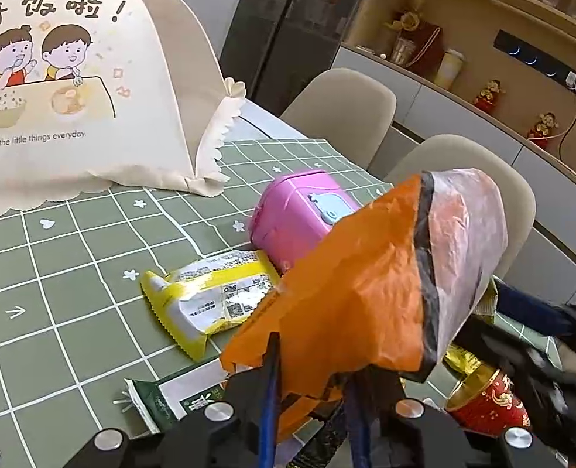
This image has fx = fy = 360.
### Tell me: the spot at pixel (370,320) or the spot at pixel (14,294), which is nearer the camera? Answer in a sentence.
The spot at pixel (370,320) is closer.

### For the spot at pixel (377,116) and the spot at pixel (557,415), how much farther from the camera is the first? Answer in a sentence.
My estimate is 38.3 inches.

### Quick sanity check: the spot at pixel (240,51) more than 30 inches out from the camera?
Yes

### What's the distance from my viewpoint to the spot at pixel (481,99)? Tell me briefly.
Somewhere near 46.1 inches.

### distance camera the spot at pixel (377,77)
Answer in a sentence.
It's about 49.4 inches away.

### Find the distance between the spot at pixel (557,415) and the spot at pixel (14,294). Answer in a sentence.
My estimate is 12.7 inches.

